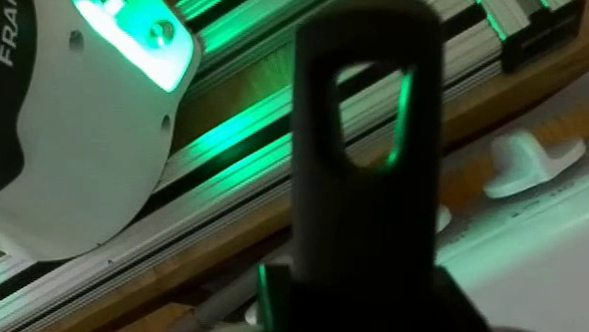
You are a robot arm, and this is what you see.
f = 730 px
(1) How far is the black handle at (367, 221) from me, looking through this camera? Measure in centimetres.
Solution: About 14.3 cm
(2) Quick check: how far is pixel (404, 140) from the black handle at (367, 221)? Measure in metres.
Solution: About 0.017 m
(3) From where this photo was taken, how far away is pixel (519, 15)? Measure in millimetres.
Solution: About 347 mm
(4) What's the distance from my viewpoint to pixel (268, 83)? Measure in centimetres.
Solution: About 41.1 cm
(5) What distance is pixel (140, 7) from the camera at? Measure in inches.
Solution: About 15.2 in
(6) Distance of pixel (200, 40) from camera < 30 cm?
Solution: No
